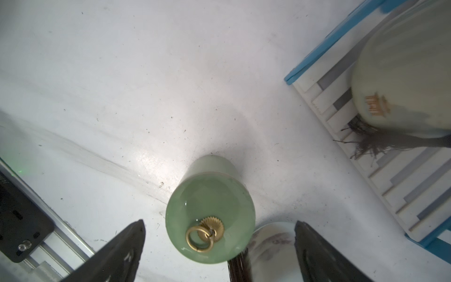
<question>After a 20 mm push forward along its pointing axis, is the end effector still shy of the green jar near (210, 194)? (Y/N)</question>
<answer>Y</answer>
